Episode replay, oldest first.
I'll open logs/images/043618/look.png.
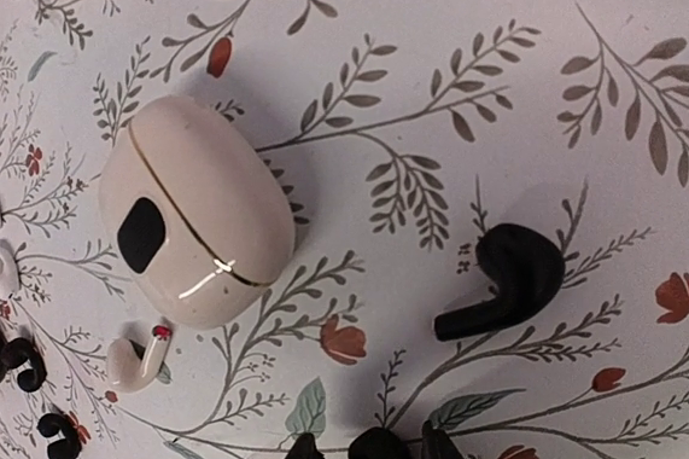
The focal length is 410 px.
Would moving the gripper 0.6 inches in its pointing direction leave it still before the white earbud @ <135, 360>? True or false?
True

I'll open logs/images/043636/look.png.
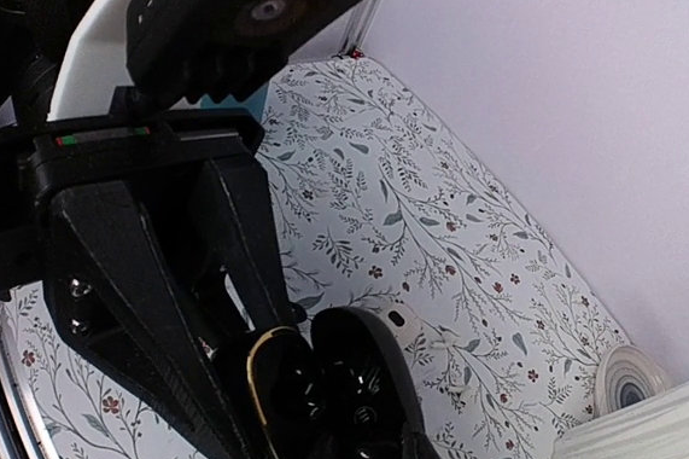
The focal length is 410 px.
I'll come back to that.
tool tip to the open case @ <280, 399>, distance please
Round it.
My estimate: 1 inch.

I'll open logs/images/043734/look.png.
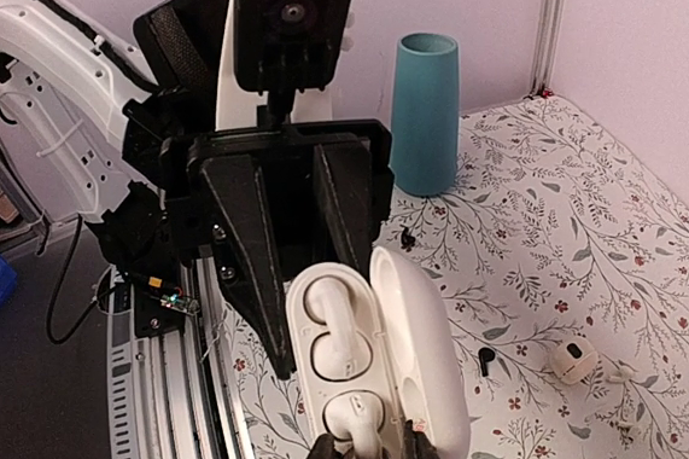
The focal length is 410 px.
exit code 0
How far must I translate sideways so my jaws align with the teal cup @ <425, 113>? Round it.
Estimate: 3 inches to the right.

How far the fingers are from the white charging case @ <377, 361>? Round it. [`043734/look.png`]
Distance is 1 inch.

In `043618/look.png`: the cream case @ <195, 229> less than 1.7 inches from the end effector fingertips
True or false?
False

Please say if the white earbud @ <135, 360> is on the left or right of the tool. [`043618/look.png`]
Pretty sure it's left.

